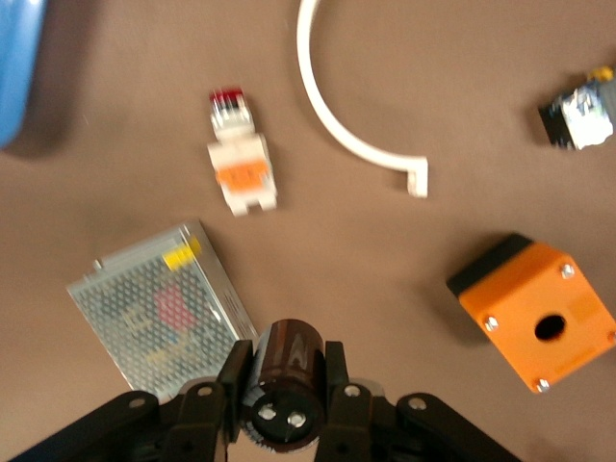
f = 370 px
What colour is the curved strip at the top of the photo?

White.

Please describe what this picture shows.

A black gripper holds a brown cylindrical part with two metal terminals above a brown surface, where several electrical-looking parts, a curved white piece and part of a blue object lie.

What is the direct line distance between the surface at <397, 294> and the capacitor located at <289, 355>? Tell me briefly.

I get 18.8 cm.

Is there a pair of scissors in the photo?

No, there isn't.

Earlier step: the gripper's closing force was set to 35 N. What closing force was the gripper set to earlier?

The gripper's closing force was set to 35 N.

